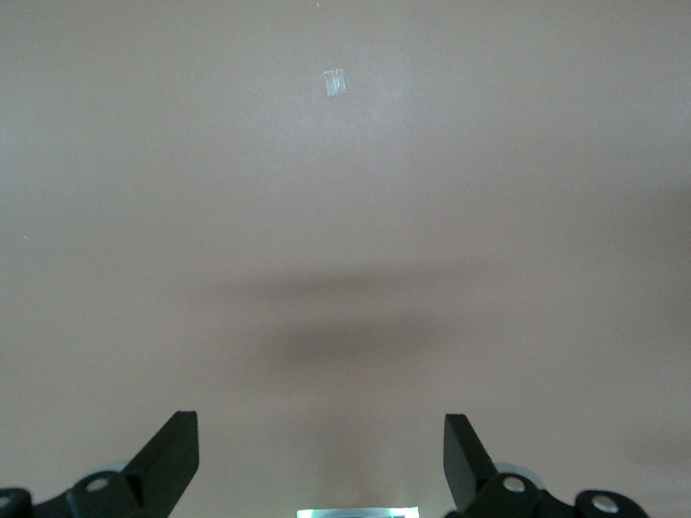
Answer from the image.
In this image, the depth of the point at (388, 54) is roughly 21 in.
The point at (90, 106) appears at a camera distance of 21 in.
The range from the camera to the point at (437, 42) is 20 in.
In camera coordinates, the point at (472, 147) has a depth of 21 in.
